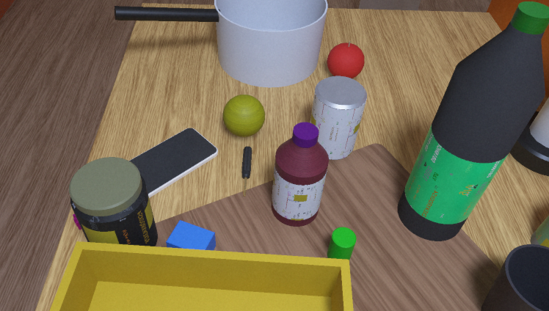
**Is the cylinder at (341, 243) farther from the camera than the can at (337, 114)? Yes or no?**
no

**Please give distance of the cylinder at (341, 243) from the block at (191, 237). Answer in inches. Use a full sentence.**
The cylinder at (341, 243) and the block at (191, 237) sit about 7.2 inches from each other.

**Of the phone at (173, 159) and point (432, 174), which sits deeper in the scene? Use a full sentence.**
Of the phone at (173, 159) and point (432, 174), the more remote from the camera is the phone at (173, 159).

**Is point (230, 183) further back in the scene than the block at (191, 237)? Yes or no?**
yes

**Please give distance of the phone at (173, 159) from the can at (337, 114). Answer in inches. Use a full sentence.**
The real-world distance between the phone at (173, 159) and the can at (337, 114) is approximately 9.9 inches.

